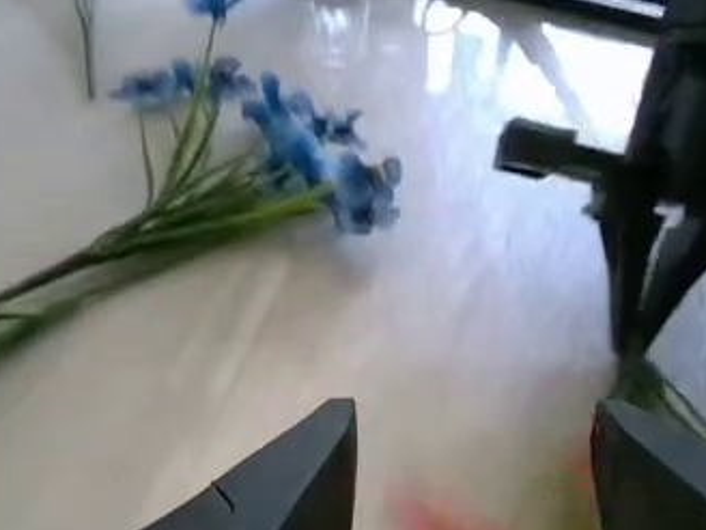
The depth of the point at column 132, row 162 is 439 mm.
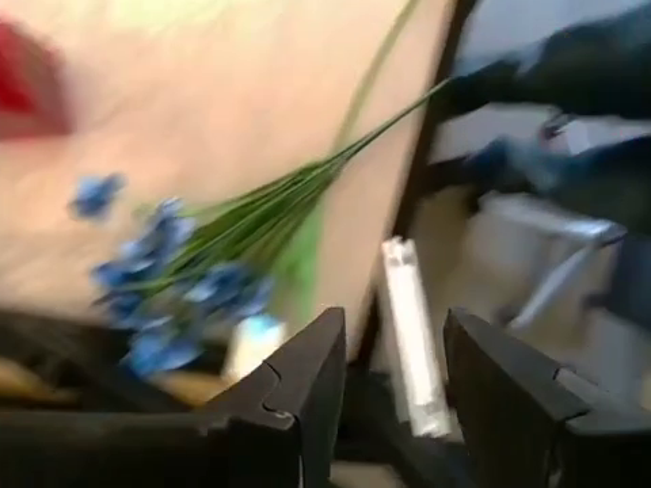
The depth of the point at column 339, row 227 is 343 mm.
